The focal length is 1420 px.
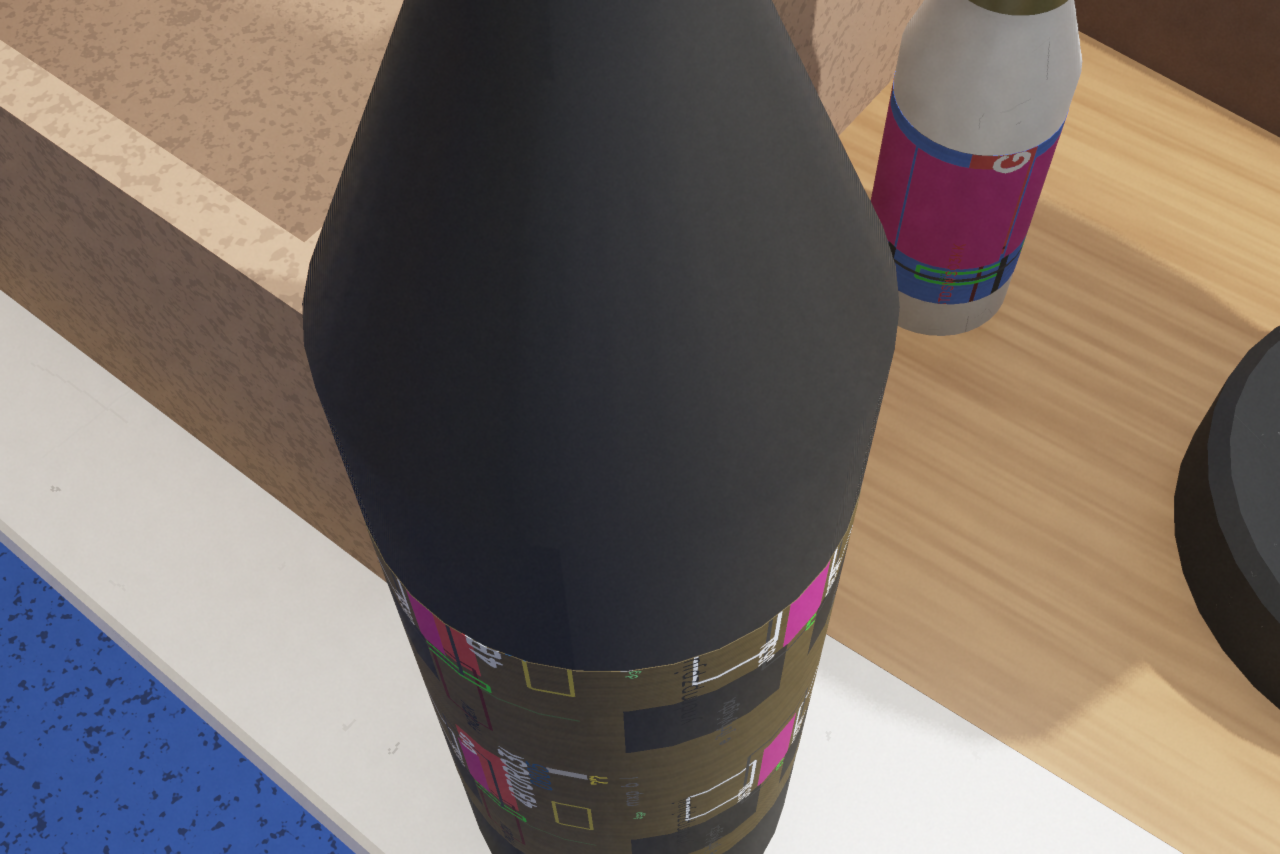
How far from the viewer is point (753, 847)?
30.8 centimetres

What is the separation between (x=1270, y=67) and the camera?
0.429m

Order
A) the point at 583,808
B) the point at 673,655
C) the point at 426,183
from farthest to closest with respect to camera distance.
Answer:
the point at 583,808, the point at 673,655, the point at 426,183

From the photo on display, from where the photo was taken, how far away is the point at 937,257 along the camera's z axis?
37.6 centimetres

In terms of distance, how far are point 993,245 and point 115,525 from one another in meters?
0.242

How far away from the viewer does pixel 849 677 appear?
351 mm

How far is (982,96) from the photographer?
0.328m

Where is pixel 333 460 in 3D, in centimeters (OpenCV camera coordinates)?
(-6.8, 0.7, 31.7)

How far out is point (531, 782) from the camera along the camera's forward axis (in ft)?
0.793

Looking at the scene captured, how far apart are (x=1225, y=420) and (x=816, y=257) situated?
0.231 m

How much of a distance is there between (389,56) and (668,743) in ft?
0.385

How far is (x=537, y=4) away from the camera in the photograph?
0.124 m

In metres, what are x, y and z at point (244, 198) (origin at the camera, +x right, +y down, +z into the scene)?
(-0.120, -0.069, 0.431)

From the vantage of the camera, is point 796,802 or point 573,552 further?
point 796,802

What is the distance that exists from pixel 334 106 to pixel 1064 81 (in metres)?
0.230

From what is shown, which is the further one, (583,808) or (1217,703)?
(1217,703)

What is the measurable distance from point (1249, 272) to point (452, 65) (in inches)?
13.47

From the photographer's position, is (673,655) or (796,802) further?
(796,802)

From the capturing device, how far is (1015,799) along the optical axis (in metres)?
0.334

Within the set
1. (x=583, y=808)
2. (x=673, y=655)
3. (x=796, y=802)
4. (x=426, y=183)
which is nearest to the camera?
(x=426, y=183)

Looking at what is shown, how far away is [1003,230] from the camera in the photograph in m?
0.368

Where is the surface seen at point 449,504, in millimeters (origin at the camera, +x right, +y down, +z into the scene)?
(-22, 9, 163)

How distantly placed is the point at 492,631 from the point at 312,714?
17.5cm
